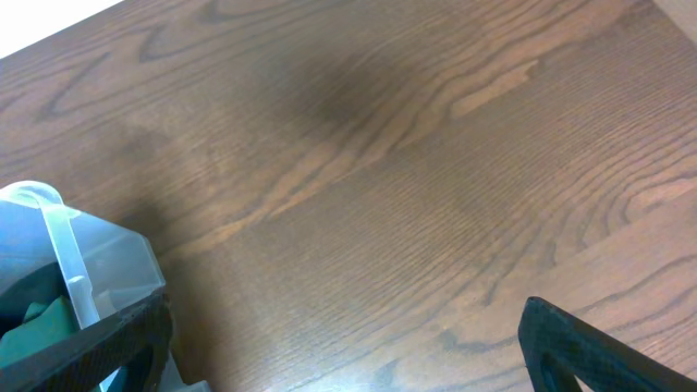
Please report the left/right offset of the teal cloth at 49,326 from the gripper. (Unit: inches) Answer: 7.2 inches to the left.
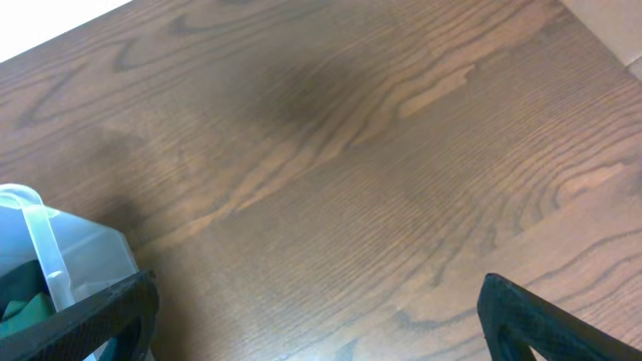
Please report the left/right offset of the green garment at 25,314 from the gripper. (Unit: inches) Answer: 7.6 inches to the left.
